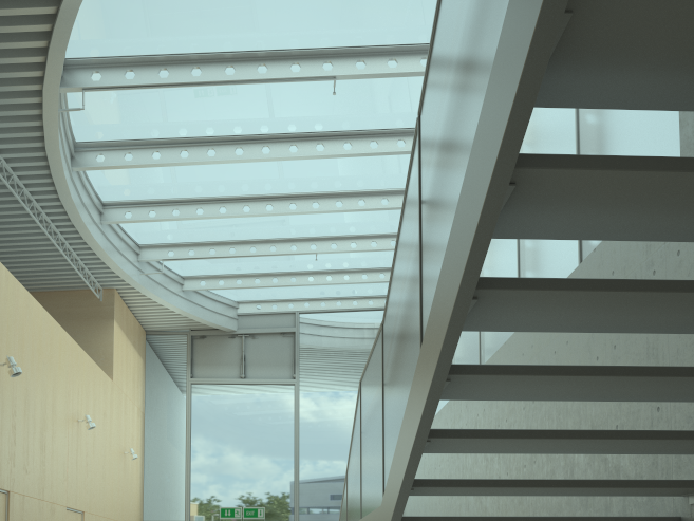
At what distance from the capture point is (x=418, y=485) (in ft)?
13.2

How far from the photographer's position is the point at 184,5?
8.12m

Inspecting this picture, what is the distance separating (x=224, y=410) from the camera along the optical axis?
16345 millimetres

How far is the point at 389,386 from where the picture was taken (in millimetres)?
4593

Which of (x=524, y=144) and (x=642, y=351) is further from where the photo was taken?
(x=524, y=144)

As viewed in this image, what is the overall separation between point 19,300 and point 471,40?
7.19m

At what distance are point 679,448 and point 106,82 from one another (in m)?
6.53

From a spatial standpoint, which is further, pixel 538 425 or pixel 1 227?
pixel 1 227

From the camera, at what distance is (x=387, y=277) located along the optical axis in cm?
1557

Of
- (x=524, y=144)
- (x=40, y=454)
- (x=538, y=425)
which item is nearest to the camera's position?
(x=538, y=425)

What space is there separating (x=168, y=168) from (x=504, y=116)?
9.27 metres

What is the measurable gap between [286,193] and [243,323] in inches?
208

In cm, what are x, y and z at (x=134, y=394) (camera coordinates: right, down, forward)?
(-363, 224, 1524)

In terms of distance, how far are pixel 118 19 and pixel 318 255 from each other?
6.86 meters

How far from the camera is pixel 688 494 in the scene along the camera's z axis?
4.40 metres

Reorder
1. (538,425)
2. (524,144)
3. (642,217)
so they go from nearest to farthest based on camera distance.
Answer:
1. (642,217)
2. (538,425)
3. (524,144)

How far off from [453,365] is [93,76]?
675 cm

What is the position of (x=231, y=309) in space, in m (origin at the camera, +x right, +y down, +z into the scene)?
(-2.12, 0.89, 16.83)

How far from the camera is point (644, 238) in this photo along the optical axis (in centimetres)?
285

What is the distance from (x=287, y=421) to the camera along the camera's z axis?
16351 millimetres

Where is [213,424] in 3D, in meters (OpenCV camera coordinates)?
(-2.44, 2.94, 16.25)

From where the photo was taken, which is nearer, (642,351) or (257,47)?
(642,351)

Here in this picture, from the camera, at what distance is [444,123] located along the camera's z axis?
3.20 metres
